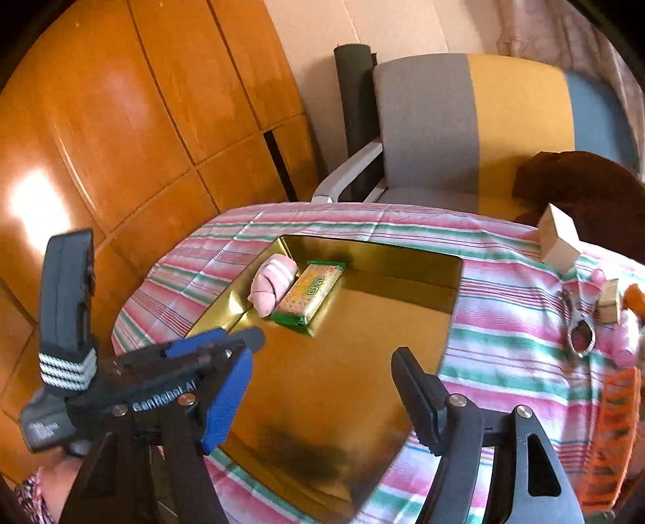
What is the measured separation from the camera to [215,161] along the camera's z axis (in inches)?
31.64

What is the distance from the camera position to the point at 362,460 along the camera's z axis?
6.84 inches

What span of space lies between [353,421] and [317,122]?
1.403 m

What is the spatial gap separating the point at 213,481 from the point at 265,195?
42.22 inches

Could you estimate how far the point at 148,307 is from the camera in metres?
0.467

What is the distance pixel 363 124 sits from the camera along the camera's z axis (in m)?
0.871

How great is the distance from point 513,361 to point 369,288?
198mm

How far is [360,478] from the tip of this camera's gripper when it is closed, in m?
0.139

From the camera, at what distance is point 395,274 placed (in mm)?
310

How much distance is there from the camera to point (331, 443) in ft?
0.634

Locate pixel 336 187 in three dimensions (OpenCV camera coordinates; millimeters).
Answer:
(40, -260, 646)

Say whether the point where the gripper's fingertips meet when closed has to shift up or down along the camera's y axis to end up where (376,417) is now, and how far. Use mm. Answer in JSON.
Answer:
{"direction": "down", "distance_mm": 88}

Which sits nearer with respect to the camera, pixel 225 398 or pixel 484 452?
pixel 225 398

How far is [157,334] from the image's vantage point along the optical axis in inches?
14.99

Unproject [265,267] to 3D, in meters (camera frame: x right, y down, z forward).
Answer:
(-0.077, -0.021, 0.329)

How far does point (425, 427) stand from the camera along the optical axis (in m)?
0.063

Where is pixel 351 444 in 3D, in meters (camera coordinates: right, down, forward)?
(0.027, 0.146, 0.188)

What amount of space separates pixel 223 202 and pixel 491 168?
996 millimetres

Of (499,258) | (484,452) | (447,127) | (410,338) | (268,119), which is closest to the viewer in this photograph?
(484,452)

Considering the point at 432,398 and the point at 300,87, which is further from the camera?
the point at 300,87

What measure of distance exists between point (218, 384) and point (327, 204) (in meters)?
0.496

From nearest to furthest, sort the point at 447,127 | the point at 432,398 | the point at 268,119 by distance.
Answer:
the point at 432,398, the point at 447,127, the point at 268,119

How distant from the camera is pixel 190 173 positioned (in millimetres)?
734

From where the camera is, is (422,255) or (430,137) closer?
(422,255)

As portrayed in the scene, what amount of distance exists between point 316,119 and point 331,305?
1260 millimetres

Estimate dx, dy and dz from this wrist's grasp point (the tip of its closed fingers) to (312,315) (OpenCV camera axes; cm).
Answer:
(-1.2, 0.3, 16.4)

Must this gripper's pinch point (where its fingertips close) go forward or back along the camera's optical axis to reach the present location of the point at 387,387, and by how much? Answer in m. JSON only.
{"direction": "forward", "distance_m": 0.089}
